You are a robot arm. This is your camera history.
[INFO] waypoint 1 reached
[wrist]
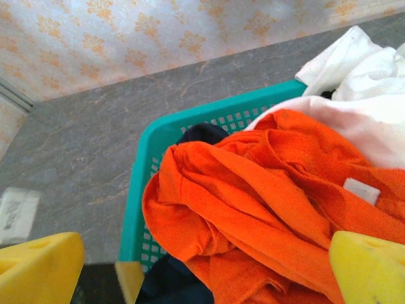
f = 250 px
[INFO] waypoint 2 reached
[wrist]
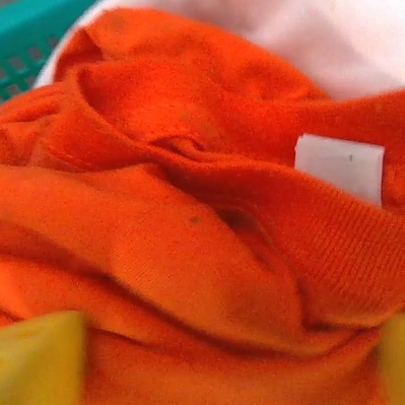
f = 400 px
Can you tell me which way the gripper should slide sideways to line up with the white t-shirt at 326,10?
right

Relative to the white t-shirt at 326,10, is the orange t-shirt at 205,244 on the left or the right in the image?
left

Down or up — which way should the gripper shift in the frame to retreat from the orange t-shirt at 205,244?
down

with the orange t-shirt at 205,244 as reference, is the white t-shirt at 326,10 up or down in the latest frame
up

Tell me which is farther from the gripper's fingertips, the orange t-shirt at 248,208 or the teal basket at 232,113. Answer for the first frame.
the teal basket

